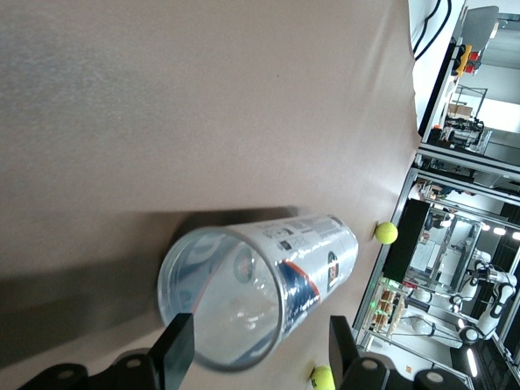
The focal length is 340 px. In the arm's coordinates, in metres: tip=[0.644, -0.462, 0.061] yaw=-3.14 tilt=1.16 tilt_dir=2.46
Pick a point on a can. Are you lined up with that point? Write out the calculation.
Can: at (280, 273)
Going straight down, the gripper lands at: (171, 295)
Error right in the picture ≈ 0.025 m
Error up in the picture ≈ 0.023 m
Picture right, in the arm's axes = (cos(yaw), sin(yaw)) = (cos(-3.14), sin(-3.14)) = (-1.000, -0.002)
Picture up, in the arm's axes = (-sin(yaw), cos(yaw)) = (0.002, -1.000)
Move = error right × picture right + error up × picture up = 0.025 × (-1.000, -0.002) + 0.023 × (0.002, -1.000) = (-0.025, -0.023) m
New position = tip + move = (0.644, -0.462) + (-0.025, -0.023) = (0.619, -0.485) m
Length of the move = √((-0.025)² + (-0.023)²) = 0.034 m
Lined up (within 0.02 m)? 0.034 ≥ 0.02, so no
